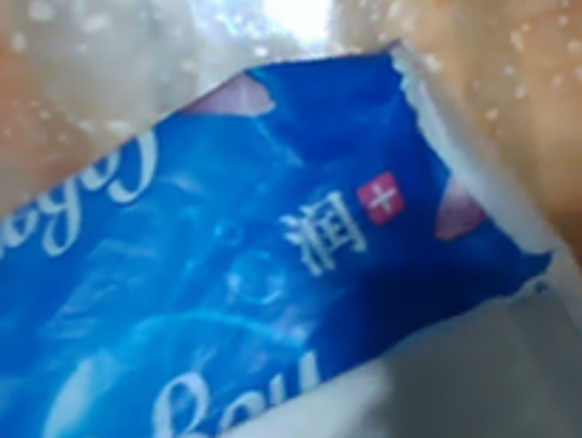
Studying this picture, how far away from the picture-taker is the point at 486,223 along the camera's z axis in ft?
0.752

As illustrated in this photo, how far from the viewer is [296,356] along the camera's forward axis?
0.236 meters

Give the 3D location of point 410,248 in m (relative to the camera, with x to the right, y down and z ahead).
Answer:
(0.022, 0.005, 0.235)

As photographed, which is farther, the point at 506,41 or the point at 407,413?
the point at 506,41

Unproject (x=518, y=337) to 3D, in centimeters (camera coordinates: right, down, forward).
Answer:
(4.0, 2.1, 23.0)

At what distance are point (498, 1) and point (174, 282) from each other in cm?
9.1

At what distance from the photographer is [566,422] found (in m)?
0.230

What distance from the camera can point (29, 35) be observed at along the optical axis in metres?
0.269

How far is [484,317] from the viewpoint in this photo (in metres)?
0.230

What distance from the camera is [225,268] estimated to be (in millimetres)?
239

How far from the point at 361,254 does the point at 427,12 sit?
5.9cm

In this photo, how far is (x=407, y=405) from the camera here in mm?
233

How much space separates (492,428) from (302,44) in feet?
0.292

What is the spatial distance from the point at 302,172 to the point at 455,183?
30 mm

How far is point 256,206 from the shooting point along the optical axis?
0.241m

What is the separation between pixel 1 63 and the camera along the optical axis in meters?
0.270

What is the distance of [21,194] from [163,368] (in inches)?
2.35

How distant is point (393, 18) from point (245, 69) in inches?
1.56

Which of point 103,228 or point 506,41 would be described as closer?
point 103,228

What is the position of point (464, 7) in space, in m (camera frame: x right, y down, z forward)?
(0.036, -0.044, 0.268)
